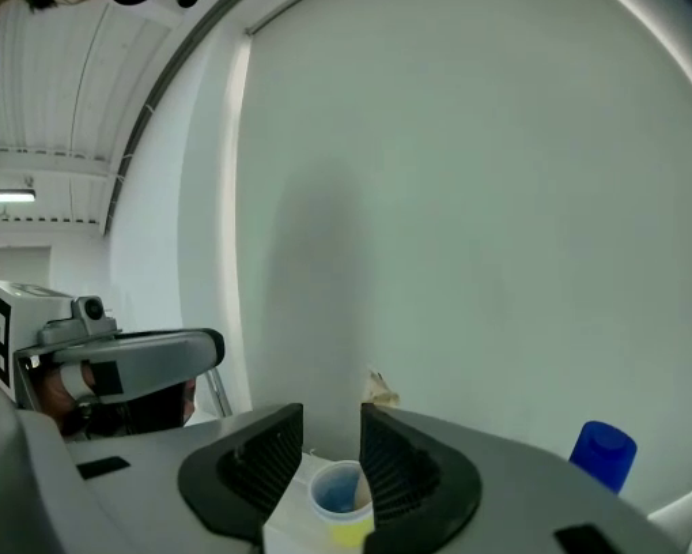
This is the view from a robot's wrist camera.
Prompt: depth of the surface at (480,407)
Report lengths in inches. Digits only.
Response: 11.1

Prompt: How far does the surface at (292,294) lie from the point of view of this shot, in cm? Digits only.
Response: 45.7

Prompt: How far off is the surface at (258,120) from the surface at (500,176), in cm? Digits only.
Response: 67.9

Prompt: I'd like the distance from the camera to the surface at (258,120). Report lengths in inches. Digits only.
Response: 21.7

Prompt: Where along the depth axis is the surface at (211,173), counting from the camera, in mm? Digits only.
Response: 533

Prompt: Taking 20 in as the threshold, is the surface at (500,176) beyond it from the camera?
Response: No.

